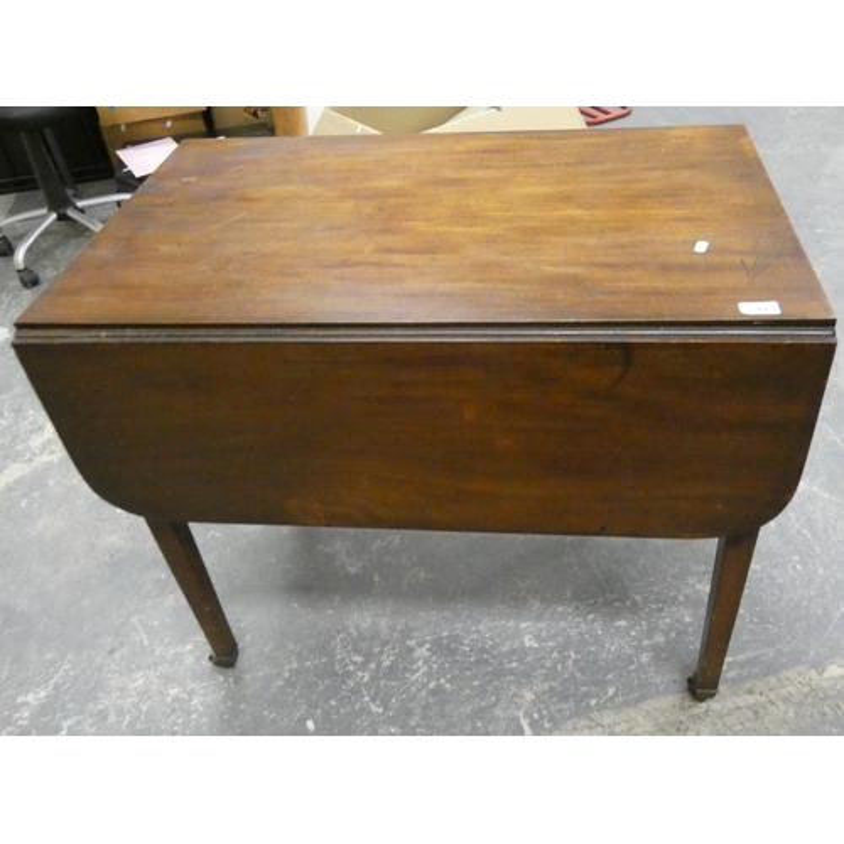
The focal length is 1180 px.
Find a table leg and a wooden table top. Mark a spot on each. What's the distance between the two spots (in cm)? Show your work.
Table leg: at (721, 610), depth ≈ 161.1 cm
Wooden table top: at (444, 235), depth ≈ 153.1 cm
Offset across the image ≈ 62.8 cm
Depth offset = 161.1 − 153.1 = 8.0 cm
Total distance = √(offset across the image² + depth offset²) = √(62.8² + 8.0²) = 63.3 cm
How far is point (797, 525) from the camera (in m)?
1.99
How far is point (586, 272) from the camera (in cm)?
143.5
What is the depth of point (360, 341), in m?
1.38
